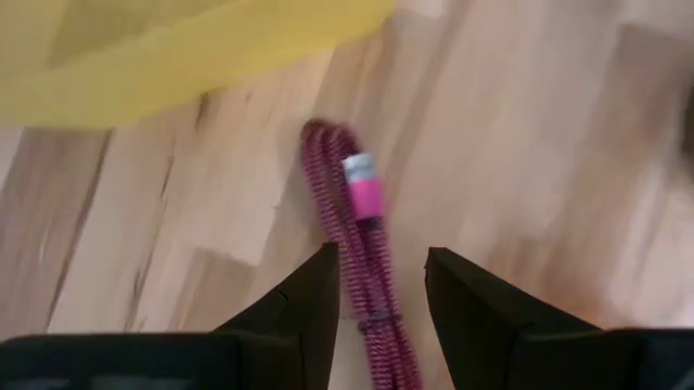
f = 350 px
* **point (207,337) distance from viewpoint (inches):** 1.4
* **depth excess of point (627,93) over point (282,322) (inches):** 4.6
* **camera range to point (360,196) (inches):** 6.3
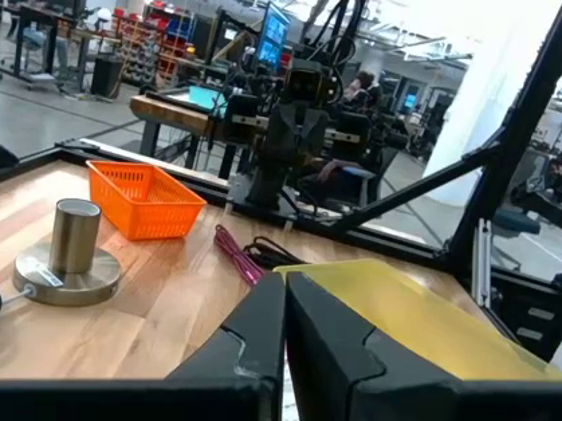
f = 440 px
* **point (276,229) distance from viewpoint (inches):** 29.2
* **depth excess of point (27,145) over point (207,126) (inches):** 65.0
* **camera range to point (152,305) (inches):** 16.8
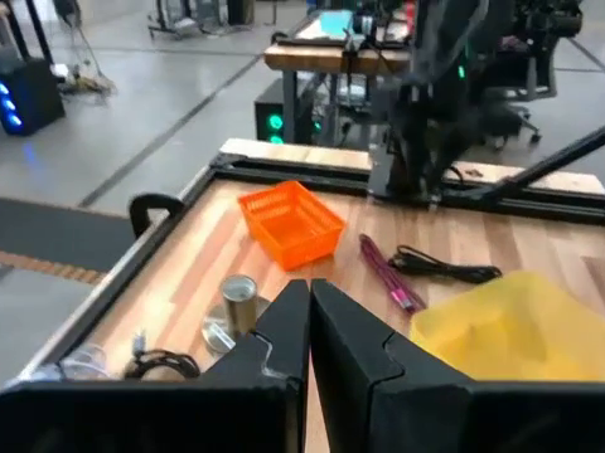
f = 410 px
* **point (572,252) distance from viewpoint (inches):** 25.4
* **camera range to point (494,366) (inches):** 18.7
